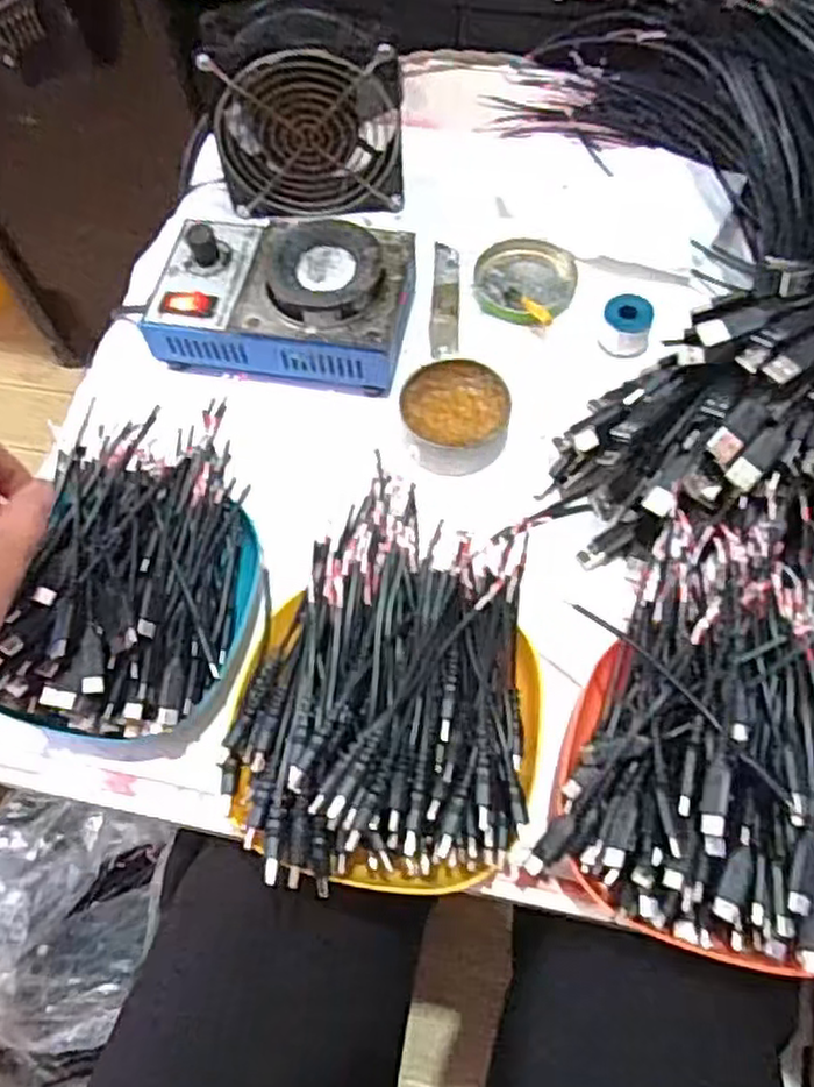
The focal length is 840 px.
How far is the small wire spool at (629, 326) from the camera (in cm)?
50.7
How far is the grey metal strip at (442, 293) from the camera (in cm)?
54.2
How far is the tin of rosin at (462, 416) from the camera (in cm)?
48.7
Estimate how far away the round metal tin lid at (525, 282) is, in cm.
54.4
